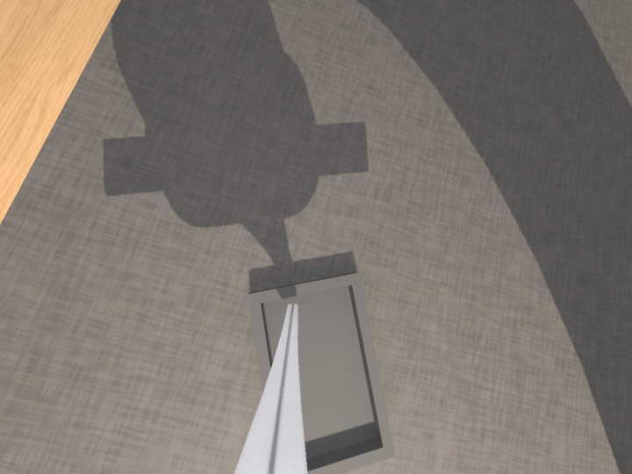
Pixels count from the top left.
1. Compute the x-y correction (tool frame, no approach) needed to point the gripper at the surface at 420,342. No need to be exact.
8 cm to the right, 3 cm down
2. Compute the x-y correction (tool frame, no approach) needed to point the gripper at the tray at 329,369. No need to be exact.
2 cm to the right, 4 cm down
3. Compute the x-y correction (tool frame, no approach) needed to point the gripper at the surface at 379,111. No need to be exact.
6 cm to the right, 10 cm up
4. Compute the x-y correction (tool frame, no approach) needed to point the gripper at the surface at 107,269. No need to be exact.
10 cm to the left, 2 cm up
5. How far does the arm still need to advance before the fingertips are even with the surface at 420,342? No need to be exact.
about 1 cm
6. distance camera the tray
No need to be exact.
about 14 cm
